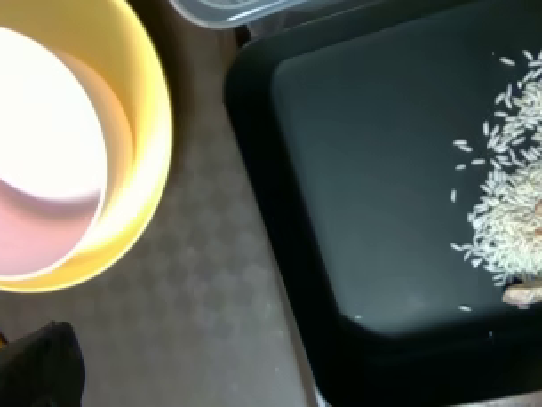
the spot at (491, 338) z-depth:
11 inches
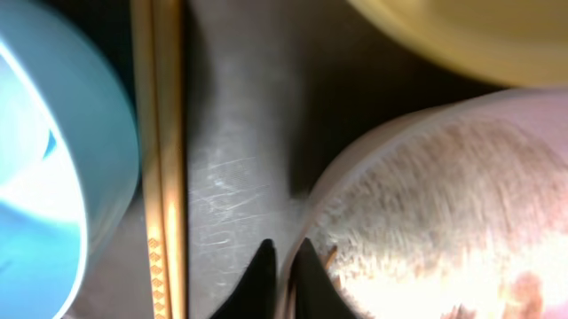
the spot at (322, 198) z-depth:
4 inches
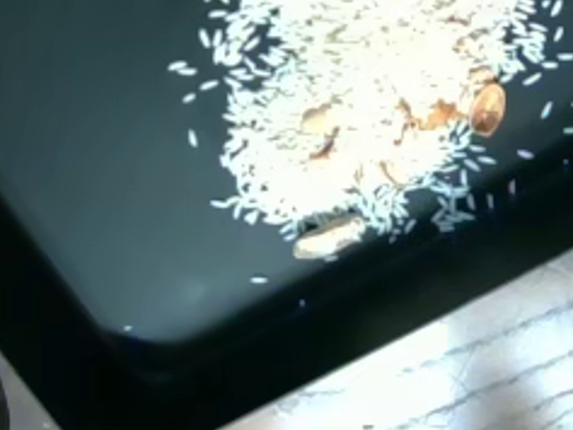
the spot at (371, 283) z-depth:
12 inches
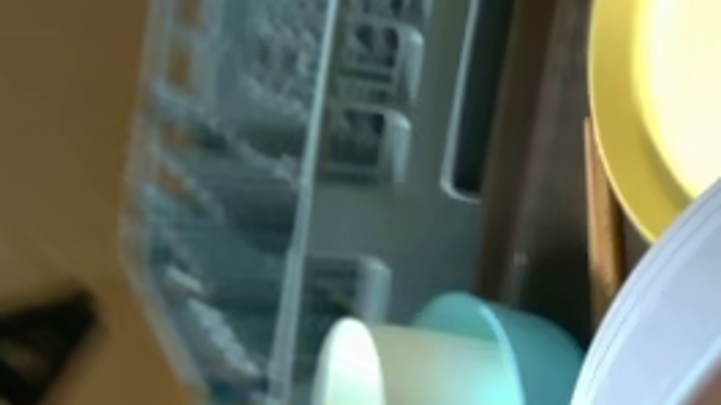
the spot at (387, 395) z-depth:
13 inches
